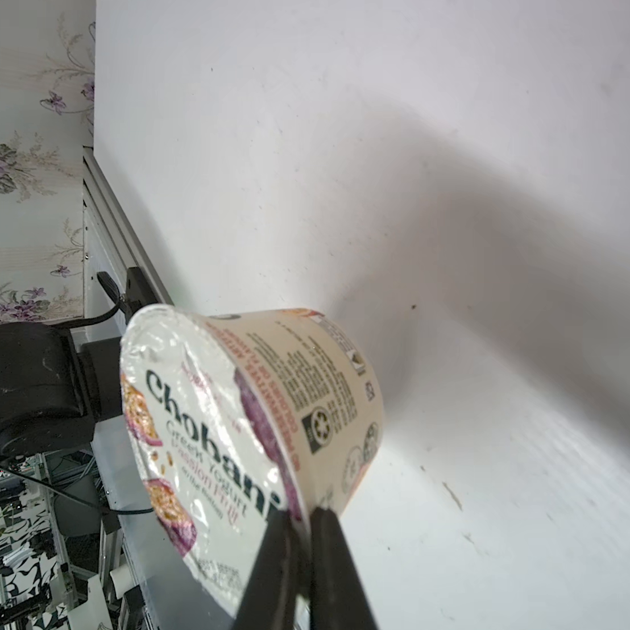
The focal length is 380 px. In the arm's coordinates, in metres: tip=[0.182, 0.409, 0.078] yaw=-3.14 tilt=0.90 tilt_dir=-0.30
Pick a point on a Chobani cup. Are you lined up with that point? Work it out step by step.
Chobani cup: at (252, 396)
Going straight down, the gripper lands at: (442, 434)
Gap right in the image ≈ -0.005 m
Gap up in the image ≈ 0.034 m
Image right, in the arm's axes = (cos(yaw), sin(yaw)) = (cos(-3.14), sin(-3.14)) = (-1.000, -0.002)
Image up, in the arm's axes = (-sin(yaw), cos(yaw)) = (0.002, -1.000)
Move = gap right · image right + gap up · image up = -0.005 · (-1.000, -0.002) + 0.034 · (0.002, -1.000) = (0.005, -0.034) m
Goal = tip + move = (0.182, 0.409) + (0.005, -0.034) = (0.187, 0.375) m
Distance to move = √(0.005² + (-0.034)²) = 0.034 m
Lined up (within 0.02 m)? 0.034 ≥ 0.02, so no
